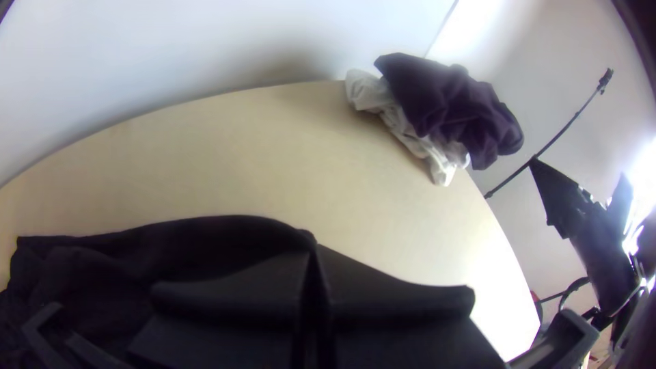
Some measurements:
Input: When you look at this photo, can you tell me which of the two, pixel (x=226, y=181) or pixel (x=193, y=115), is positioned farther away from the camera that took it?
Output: Pixel (x=193, y=115)
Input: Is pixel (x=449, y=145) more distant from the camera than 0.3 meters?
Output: Yes
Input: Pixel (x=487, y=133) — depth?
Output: 0.321 meters
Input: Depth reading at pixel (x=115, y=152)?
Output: 0.272 meters
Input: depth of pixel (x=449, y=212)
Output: 0.366 meters
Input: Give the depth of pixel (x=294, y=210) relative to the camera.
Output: 0.300 meters
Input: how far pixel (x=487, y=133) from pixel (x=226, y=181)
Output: 0.431 meters
